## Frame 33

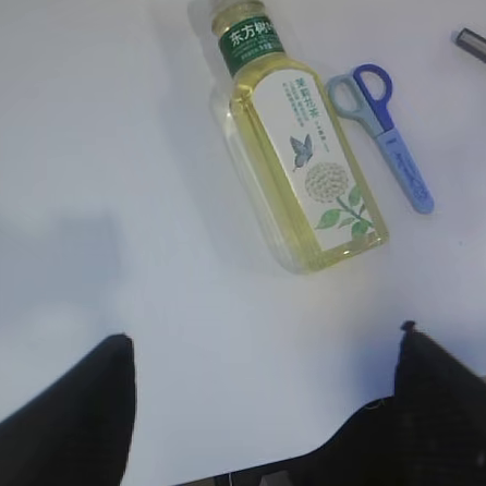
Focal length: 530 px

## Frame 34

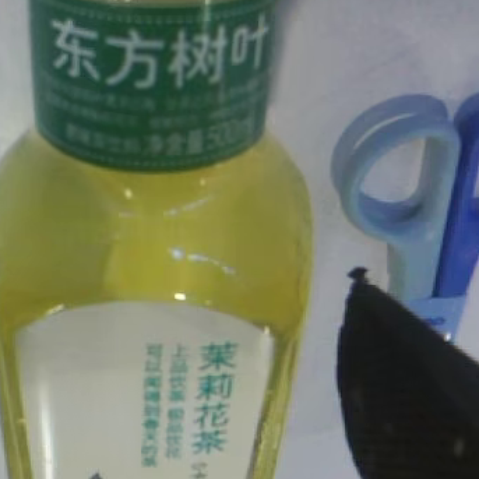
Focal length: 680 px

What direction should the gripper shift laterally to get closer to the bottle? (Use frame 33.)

right

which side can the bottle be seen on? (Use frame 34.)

left

